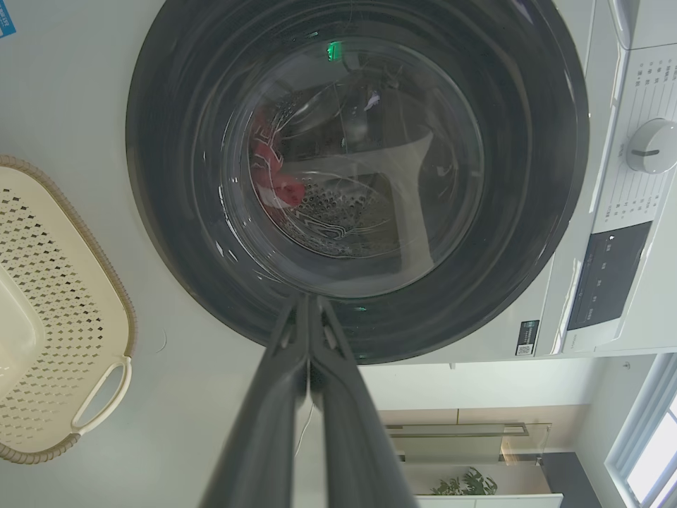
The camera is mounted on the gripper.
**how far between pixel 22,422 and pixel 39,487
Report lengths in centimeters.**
21.9 centimeters

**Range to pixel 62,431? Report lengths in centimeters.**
31.7 centimeters

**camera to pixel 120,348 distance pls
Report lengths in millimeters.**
386 millimeters

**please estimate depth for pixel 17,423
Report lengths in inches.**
12.3 inches

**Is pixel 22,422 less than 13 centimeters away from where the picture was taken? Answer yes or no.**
no

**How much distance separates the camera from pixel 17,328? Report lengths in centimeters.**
39.4 centimeters

